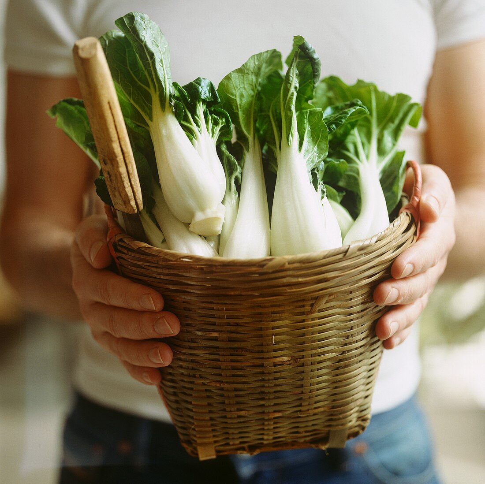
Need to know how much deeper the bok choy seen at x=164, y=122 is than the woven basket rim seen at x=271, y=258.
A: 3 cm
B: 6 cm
B
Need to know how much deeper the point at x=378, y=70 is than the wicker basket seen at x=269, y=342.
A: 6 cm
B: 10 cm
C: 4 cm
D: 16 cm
D
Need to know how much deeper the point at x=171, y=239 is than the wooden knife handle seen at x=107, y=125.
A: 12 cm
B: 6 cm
B
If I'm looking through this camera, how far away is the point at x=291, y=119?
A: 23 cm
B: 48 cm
B
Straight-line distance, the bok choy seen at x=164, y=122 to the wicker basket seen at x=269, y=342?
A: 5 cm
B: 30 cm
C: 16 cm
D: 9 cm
C
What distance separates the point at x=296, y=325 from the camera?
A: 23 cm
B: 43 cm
B
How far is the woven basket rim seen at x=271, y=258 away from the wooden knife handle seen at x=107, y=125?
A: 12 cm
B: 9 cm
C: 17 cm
A
